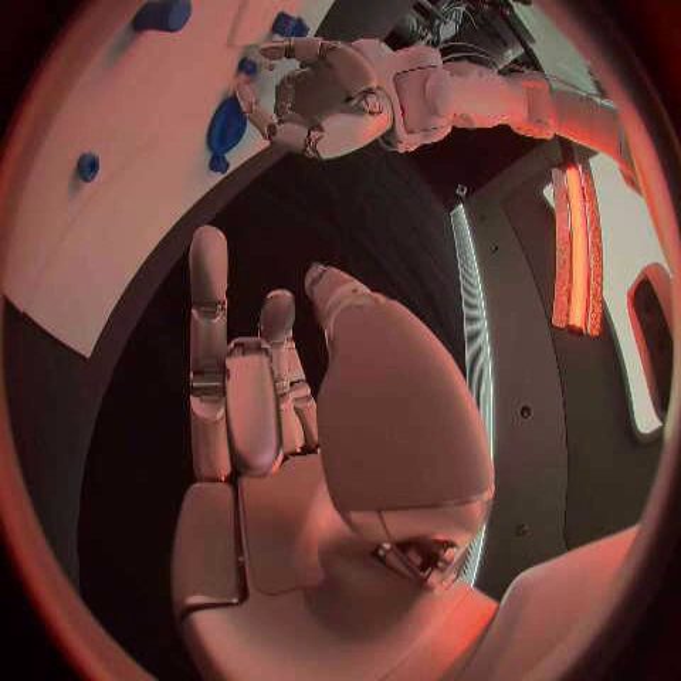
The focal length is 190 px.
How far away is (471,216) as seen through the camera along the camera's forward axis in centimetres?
212.9

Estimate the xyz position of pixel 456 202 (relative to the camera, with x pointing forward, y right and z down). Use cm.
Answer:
(238.7, 193.9, -177.8)

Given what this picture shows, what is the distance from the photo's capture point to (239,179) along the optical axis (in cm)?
27.8

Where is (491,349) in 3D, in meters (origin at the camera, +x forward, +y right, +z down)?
(1.521, 1.557, 0.077)

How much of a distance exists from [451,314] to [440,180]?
183.2cm

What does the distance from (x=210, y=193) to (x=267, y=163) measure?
18.1cm

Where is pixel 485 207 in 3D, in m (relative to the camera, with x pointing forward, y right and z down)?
(1.909, 2.096, -1.478)

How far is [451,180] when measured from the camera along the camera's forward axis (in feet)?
7.194

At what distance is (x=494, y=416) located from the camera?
129.9 centimetres

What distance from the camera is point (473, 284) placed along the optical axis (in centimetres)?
192.8

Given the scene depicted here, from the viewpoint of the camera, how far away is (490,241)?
1.787m

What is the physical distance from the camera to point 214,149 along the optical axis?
150 mm

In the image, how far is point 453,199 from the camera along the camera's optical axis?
93.20 inches

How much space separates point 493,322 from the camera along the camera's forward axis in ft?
5.163
